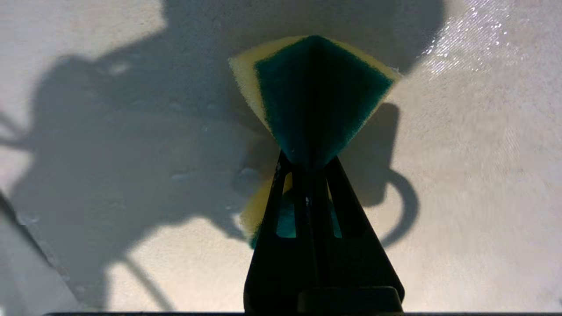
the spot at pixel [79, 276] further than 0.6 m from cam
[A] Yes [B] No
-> B
